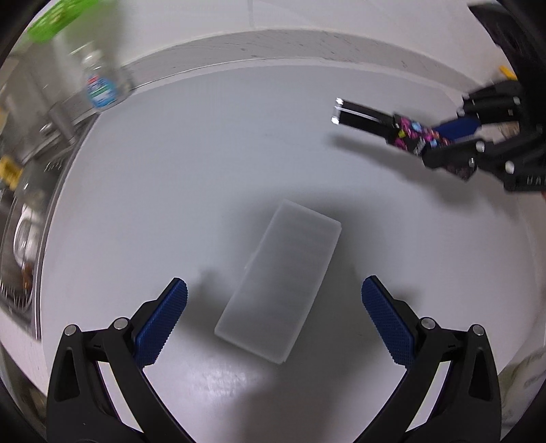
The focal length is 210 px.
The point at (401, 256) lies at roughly 141 millimeters from the camera.
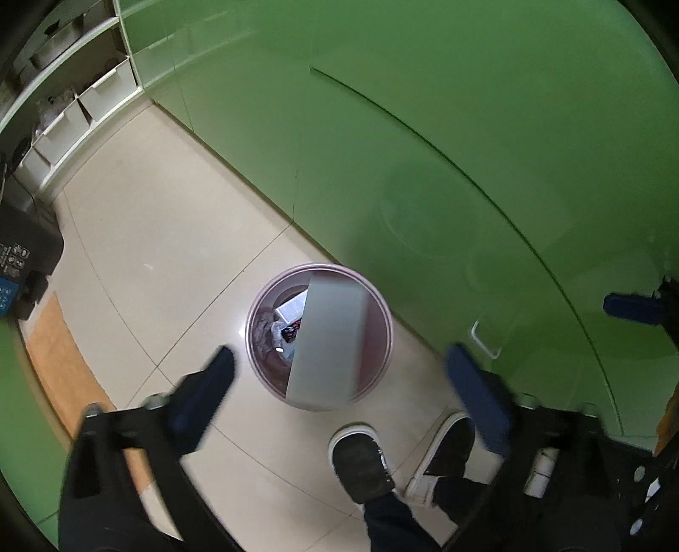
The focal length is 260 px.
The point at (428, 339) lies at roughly 512 millimeters from the camera.
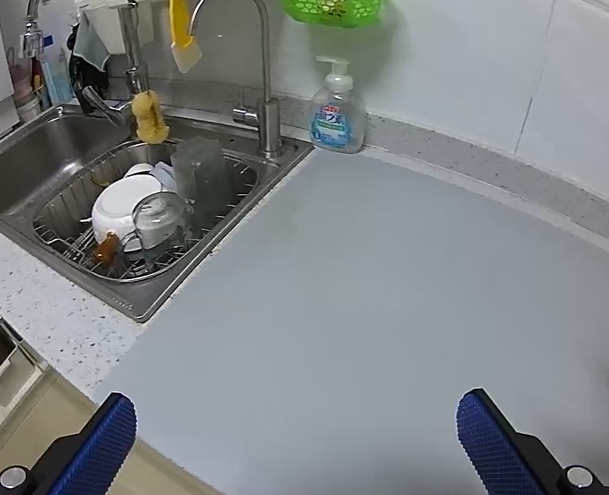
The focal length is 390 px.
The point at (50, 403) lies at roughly 1065 millimeters from the camera.
